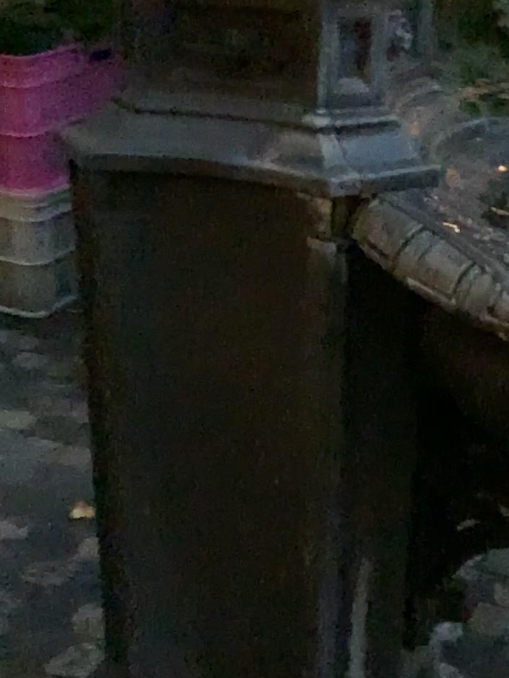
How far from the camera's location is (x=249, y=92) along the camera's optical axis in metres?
1.02

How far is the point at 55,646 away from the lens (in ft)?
6.49

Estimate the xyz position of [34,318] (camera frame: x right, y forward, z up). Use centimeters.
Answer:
(-60, 315, 6)

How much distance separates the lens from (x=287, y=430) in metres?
1.09

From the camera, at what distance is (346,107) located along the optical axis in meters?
1.00

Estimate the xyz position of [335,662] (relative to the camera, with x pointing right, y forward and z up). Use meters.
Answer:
(0.08, 1.16, -0.34)

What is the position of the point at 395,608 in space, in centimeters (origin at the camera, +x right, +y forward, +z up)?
(15, 122, -29)

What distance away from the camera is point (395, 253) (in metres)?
0.90

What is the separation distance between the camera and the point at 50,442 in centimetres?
258

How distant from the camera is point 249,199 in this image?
1.02 m

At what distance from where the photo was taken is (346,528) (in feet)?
3.64

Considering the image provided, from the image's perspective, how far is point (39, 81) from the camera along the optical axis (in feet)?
10.0
